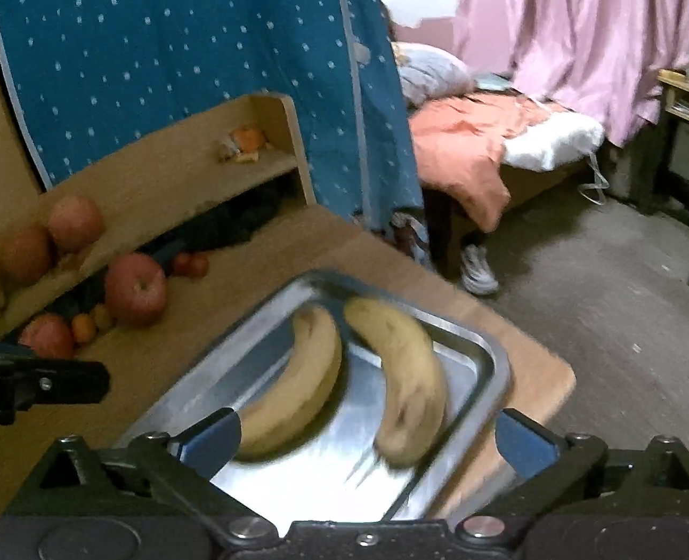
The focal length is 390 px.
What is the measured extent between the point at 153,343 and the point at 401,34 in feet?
9.70

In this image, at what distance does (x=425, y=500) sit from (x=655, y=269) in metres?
1.66

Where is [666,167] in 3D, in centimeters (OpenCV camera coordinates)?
(167.0, -64.5, 153.3)

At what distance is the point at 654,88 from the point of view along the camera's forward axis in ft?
4.13

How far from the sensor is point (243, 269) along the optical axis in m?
0.41

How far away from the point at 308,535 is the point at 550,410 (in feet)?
0.74

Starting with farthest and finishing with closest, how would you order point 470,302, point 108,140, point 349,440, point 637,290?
1. point 637,290
2. point 108,140
3. point 470,302
4. point 349,440

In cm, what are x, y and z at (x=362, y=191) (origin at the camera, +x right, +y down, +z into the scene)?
(2.7, -14.0, 61.7)

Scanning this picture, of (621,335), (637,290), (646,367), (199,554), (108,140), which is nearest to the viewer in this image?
(199,554)

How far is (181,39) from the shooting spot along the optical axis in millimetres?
392

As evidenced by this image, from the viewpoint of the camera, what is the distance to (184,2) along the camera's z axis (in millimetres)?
362

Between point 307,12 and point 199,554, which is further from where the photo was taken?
point 307,12

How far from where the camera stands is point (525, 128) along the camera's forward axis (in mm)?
1396

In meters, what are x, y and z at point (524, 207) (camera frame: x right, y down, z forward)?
(0.820, -0.346, 1.687)

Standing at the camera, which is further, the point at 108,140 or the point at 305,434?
the point at 108,140

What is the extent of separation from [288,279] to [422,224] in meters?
0.37

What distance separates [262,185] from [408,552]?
0.45 metres

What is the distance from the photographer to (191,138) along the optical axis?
18.17 inches

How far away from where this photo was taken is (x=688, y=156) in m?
1.44

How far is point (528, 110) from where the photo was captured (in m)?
1.57

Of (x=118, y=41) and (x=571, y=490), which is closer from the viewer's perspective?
(x=571, y=490)

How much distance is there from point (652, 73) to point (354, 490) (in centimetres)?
203.8

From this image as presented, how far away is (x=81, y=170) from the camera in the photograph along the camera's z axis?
400 millimetres
